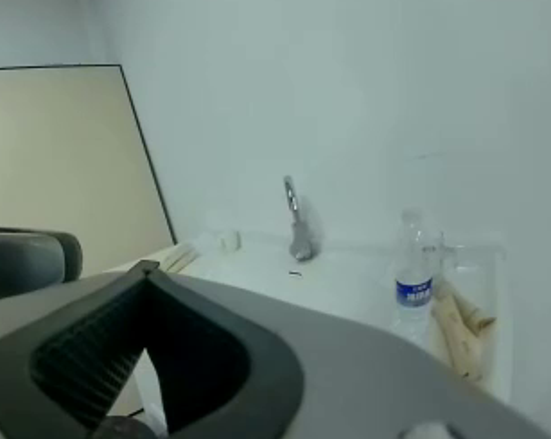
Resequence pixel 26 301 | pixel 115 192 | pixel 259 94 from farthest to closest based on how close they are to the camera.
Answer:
pixel 115 192, pixel 259 94, pixel 26 301

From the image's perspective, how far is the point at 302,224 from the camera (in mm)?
792

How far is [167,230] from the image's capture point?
1331mm

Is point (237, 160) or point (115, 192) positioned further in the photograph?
point (115, 192)

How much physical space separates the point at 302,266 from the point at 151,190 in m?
0.847

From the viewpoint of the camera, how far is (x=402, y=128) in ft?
2.172

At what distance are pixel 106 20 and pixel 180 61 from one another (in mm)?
801

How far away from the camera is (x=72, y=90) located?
961 millimetres

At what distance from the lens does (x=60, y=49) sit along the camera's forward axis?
1.069m

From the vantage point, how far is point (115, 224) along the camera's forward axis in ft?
3.685

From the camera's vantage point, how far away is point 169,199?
128.6 centimetres

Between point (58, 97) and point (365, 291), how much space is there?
142.6 centimetres

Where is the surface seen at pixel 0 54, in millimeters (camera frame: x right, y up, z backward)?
(-1498, 888, -793)

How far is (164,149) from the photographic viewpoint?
1185mm

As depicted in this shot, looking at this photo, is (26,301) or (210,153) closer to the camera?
(26,301)

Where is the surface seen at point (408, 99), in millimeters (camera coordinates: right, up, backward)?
(329, 256, -629)

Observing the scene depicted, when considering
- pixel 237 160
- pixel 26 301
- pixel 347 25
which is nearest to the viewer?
pixel 26 301

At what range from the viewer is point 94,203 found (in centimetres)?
104.4

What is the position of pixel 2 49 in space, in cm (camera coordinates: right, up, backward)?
(-150.1, 93.0, -79.5)

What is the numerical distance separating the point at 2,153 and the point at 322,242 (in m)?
1.279

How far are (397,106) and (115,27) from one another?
57.50 inches

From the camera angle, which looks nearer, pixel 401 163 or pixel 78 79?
pixel 401 163

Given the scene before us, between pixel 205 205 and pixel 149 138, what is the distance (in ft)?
1.564
